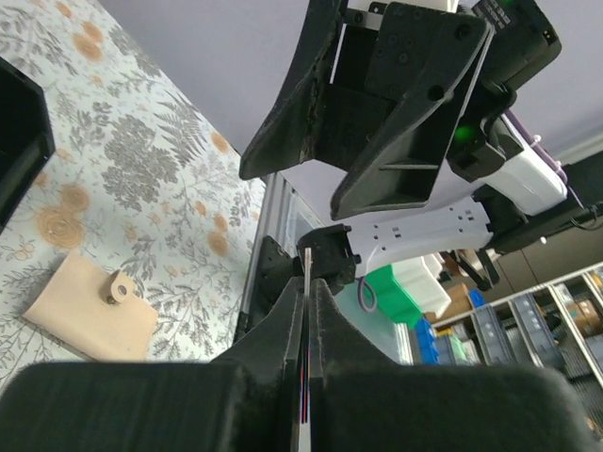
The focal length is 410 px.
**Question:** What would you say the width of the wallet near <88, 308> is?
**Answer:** Around 0.103 m.

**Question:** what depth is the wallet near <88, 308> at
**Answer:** Around 0.348 m.

